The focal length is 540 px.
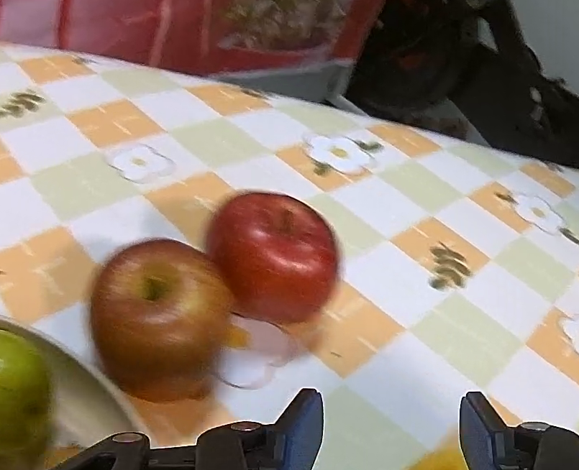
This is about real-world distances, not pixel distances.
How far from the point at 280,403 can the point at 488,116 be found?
1.203 m

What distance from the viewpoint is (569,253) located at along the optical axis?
0.396m

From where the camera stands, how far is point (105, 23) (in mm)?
817

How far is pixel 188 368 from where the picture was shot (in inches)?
7.80

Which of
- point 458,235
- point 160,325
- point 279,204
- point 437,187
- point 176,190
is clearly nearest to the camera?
point 160,325

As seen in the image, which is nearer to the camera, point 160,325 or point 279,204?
point 160,325

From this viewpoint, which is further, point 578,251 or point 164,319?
point 578,251

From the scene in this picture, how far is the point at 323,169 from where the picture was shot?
0.394 m

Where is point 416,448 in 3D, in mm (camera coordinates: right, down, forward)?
(57, 100, 233)

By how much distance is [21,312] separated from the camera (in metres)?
0.238

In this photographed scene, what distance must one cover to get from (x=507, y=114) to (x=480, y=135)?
0.129 meters

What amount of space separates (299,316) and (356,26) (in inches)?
45.86

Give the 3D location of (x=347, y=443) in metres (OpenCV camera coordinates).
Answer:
(0.024, 0.093, 0.229)

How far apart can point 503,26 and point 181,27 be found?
0.743 metres

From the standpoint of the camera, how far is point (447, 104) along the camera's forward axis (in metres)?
1.369

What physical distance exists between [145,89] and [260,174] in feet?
0.453

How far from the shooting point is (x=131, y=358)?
0.191 meters

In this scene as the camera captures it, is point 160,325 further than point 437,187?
No

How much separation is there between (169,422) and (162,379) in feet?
0.110

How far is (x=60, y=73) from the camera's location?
41.3cm

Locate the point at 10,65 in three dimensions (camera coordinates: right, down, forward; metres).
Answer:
(-0.247, -0.148, 0.407)

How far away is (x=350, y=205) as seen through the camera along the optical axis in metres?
0.369

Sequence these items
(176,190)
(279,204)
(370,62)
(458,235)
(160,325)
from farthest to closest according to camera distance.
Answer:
(370,62), (458,235), (176,190), (279,204), (160,325)
